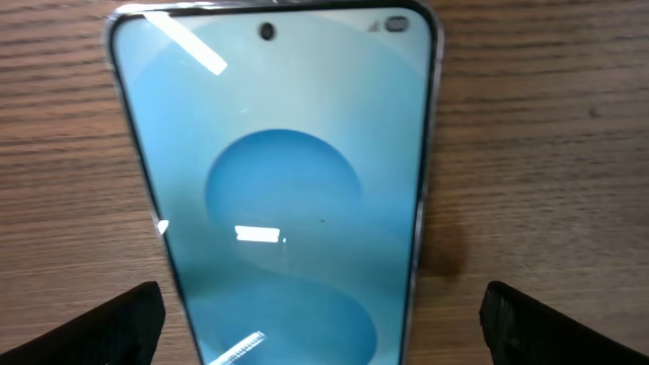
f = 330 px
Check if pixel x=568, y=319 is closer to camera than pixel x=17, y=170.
yes
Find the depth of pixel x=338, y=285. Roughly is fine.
approx. 4 inches
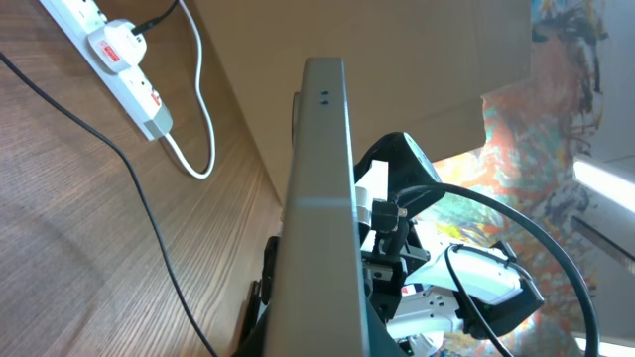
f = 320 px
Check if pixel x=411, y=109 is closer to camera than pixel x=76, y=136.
no
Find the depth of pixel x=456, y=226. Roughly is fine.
approx. 110 inches
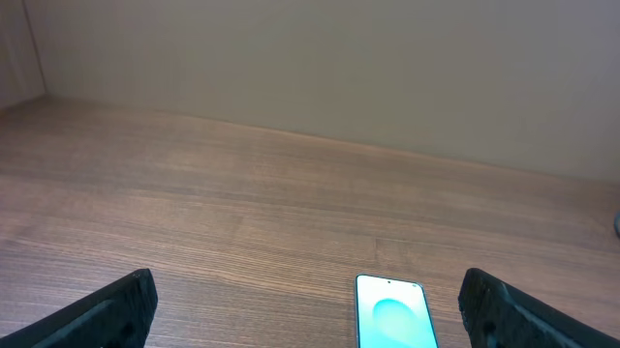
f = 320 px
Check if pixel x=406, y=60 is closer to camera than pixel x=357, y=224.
no
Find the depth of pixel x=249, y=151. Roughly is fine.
approx. 21 inches
